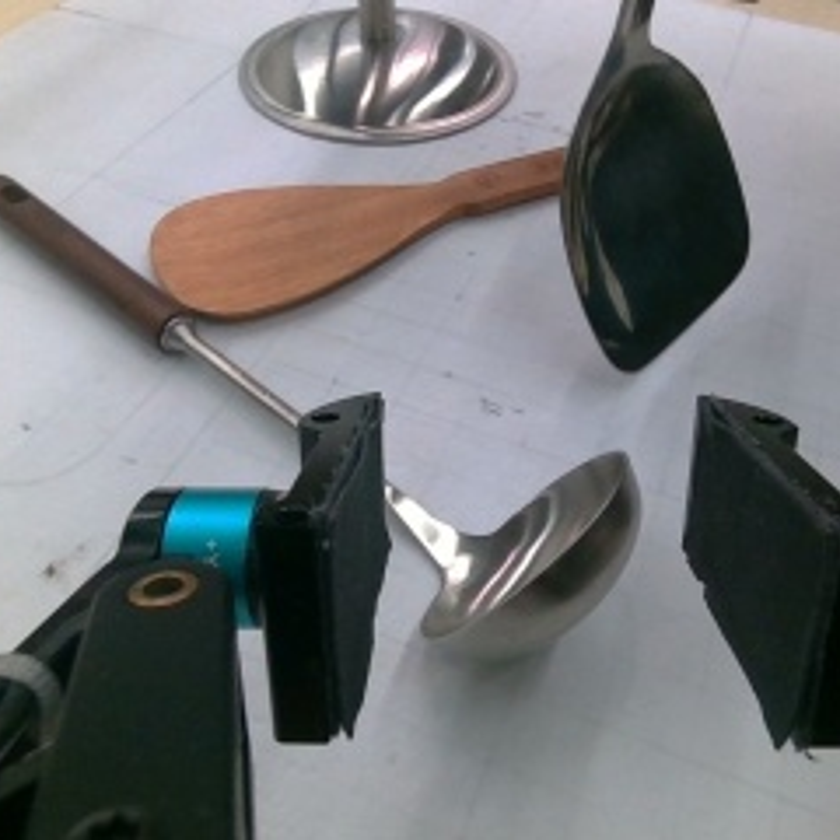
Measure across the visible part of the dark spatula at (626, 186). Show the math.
Real size ≈ 5.8 cm
Edge pixels: (561, 208), (730, 152)
Size in pixels = √((730 − 561)² + (208 − 152)²) = 178 px
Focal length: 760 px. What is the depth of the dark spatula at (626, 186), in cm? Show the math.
Depth = focal length × real size / size in pixels = 760 × 5.8 / 178 = 24.8 cm
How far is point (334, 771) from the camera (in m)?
0.191
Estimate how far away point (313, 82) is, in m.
0.394
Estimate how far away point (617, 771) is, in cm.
19.5
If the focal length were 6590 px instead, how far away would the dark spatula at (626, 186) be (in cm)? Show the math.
Depth = focal length × real size / size in pixels = 6590 × 5.8 / 178 = 214.7 cm
